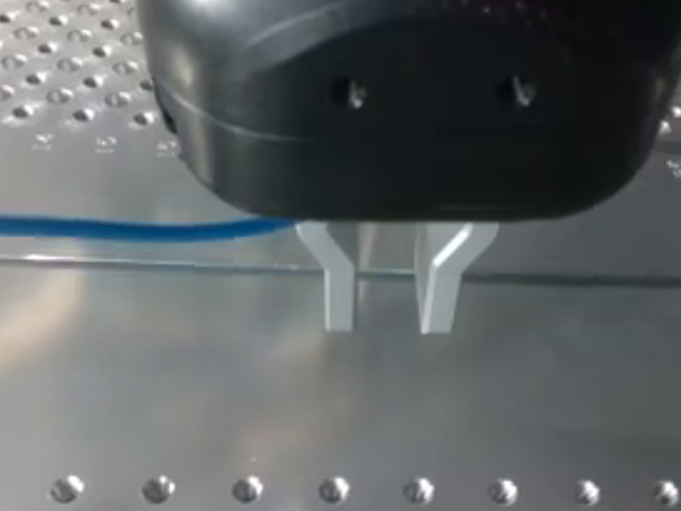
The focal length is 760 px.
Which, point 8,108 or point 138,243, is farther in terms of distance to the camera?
point 8,108

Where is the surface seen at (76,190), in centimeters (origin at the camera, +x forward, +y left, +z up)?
(23.6, 8.2, 2.0)

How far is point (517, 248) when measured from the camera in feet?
0.78

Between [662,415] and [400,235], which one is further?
[400,235]

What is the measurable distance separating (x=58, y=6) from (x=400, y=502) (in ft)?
0.80

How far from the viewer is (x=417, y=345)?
8.16 inches

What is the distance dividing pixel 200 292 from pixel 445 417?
76 millimetres

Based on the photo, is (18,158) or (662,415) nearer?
(662,415)

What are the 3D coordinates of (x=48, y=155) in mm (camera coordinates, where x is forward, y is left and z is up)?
(247, 95, 32)

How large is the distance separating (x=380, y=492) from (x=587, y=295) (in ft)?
0.30

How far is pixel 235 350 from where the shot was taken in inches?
7.88

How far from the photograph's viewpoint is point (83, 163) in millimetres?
246

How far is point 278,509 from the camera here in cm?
17.0

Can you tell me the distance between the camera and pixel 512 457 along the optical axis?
18.6 cm

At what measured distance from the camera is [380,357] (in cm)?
20.3

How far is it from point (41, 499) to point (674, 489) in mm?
148

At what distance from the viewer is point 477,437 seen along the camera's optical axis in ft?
0.62

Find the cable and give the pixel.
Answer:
(48, 223)
